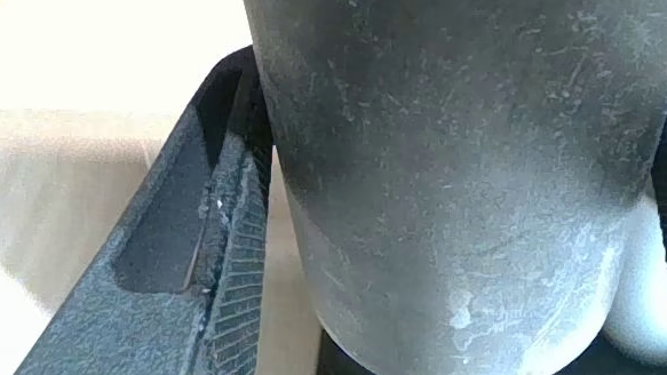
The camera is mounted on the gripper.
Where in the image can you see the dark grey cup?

(469, 30)

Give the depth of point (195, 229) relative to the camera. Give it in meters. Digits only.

0.098

